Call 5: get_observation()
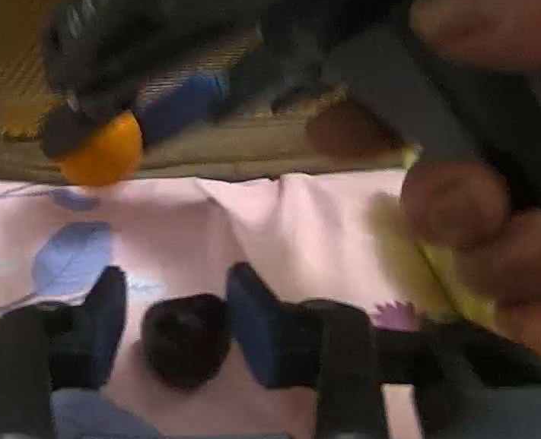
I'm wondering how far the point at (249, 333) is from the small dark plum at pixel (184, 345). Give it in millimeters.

35 mm

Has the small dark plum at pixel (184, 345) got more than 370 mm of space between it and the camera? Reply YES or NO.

NO

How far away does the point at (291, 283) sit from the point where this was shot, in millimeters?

204 mm

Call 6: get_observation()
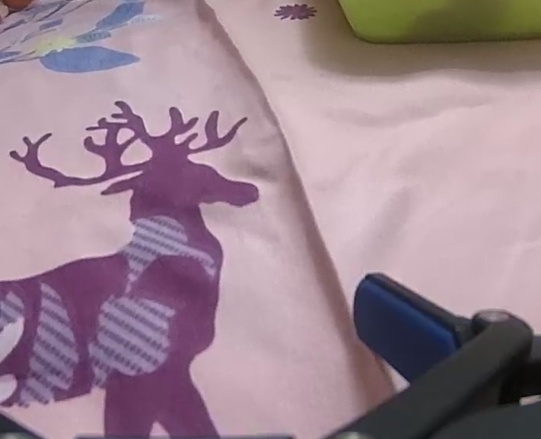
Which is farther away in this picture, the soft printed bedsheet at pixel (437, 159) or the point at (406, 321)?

the soft printed bedsheet at pixel (437, 159)

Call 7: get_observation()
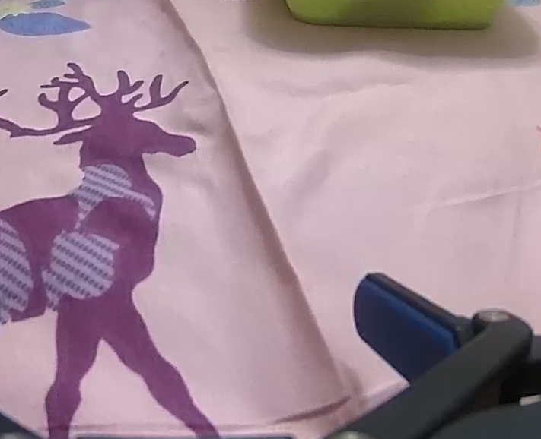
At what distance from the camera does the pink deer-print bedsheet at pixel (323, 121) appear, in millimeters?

239 mm

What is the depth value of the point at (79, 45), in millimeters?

292 mm

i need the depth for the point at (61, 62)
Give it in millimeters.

277 mm

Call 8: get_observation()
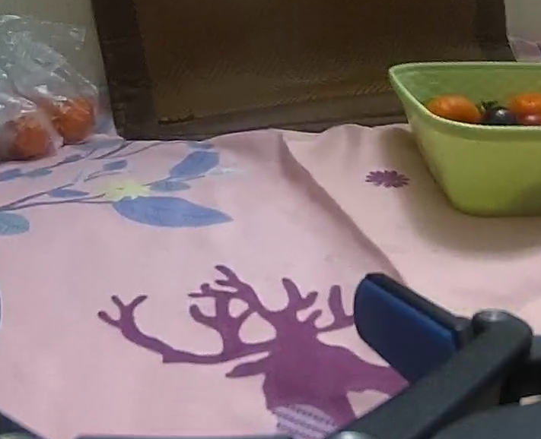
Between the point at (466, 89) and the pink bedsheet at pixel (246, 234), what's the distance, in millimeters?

221 mm

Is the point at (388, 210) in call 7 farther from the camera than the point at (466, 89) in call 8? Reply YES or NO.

NO

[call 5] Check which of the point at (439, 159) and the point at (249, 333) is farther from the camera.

the point at (249, 333)

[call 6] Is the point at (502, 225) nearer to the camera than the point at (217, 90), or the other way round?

the point at (502, 225)

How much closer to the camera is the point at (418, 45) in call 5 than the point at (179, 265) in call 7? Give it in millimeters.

96 mm

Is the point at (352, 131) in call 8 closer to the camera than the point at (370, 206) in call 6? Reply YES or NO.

NO

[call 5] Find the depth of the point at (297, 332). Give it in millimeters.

109 mm

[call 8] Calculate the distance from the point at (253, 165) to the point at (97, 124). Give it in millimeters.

169 mm

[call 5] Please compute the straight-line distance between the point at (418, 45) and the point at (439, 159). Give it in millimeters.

19 mm

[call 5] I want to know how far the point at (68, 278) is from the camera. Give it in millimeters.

190 mm

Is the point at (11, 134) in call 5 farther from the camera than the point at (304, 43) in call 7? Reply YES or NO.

NO

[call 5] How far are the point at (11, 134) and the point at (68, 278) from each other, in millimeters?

104 mm

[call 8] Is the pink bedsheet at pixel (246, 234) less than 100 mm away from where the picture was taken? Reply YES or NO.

NO

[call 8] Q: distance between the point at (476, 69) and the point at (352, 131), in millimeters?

108 mm

